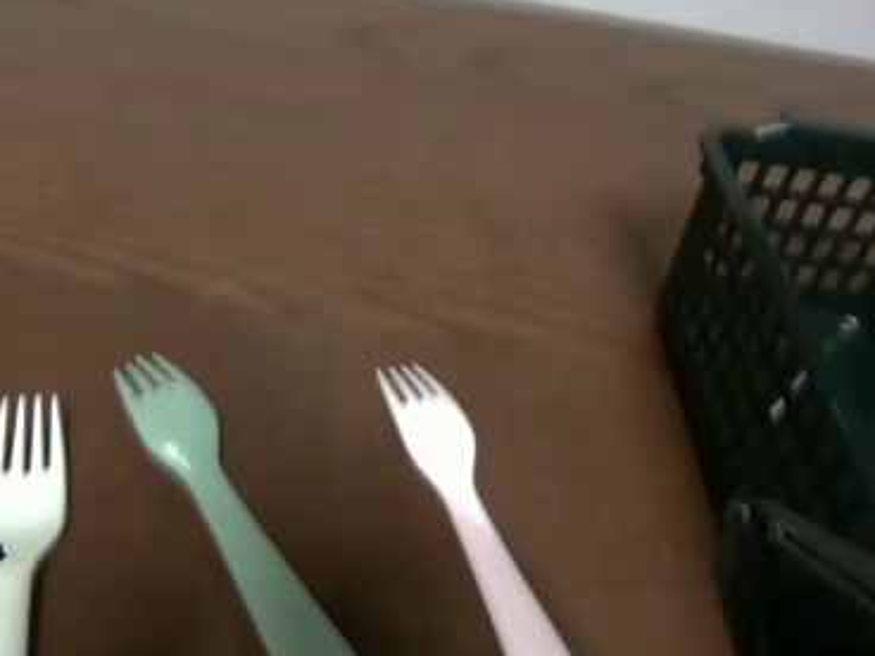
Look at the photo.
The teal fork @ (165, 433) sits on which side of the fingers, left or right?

Left

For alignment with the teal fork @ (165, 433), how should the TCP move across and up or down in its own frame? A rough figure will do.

6 cm to the left, 9 cm down

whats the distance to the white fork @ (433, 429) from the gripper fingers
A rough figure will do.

19 cm

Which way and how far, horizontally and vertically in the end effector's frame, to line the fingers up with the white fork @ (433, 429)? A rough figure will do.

3 cm to the right, 10 cm down

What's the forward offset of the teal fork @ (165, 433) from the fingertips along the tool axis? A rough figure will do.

14 cm

